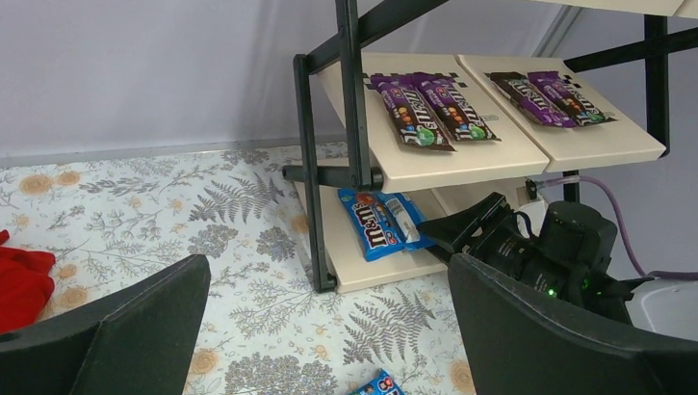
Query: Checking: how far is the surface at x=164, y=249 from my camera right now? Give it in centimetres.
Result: The camera is 55.5 cm from the surface at x=164, y=249.
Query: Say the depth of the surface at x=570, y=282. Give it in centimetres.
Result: 44.9 cm from the camera.
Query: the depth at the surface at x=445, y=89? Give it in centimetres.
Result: I'd say 53.0 cm.
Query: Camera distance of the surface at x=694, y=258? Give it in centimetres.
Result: 68.6 cm, roughly.
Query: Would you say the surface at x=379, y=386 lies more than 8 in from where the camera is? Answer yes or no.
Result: Yes.
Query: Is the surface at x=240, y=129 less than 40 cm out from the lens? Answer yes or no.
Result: No.
